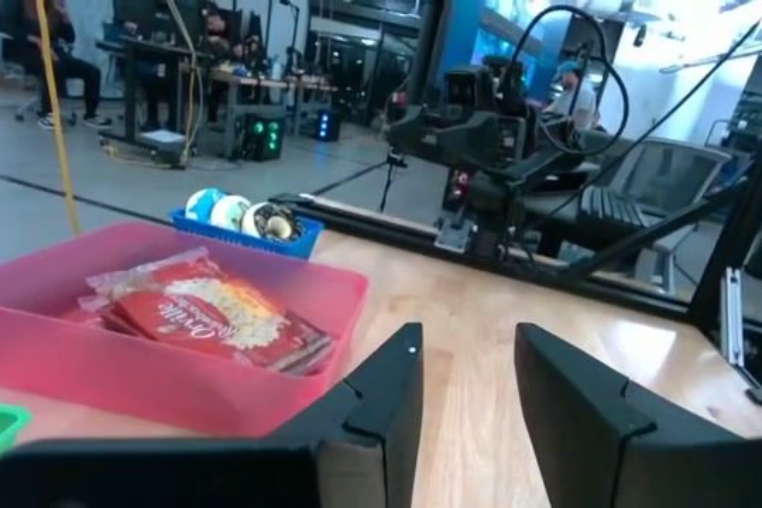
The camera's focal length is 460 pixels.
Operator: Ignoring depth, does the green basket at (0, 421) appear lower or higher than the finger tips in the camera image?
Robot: In the camera image, the green basket at (0, 421) appears lower than the finger tips.
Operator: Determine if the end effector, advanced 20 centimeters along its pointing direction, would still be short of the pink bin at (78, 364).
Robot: no
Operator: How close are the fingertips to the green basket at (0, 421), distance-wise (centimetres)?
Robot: From the fingertips, the distance to the green basket comes to 25.9 centimeters.
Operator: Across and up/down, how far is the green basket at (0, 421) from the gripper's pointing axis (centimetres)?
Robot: In the tool frame, pointing the fingers straight at the green basket at (0, 421) calls for a shift of 22.3 centimeters to the left and 9.8 centimeters down.
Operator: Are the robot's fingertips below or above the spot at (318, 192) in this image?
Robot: In the image, the robot's fingertips are below the spot at (318, 192).
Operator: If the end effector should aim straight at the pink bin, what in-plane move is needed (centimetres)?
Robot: To center the pink bin on the tool axis, the gripper moves 23.5 centimeters to the left and 10.8 centimeters down.
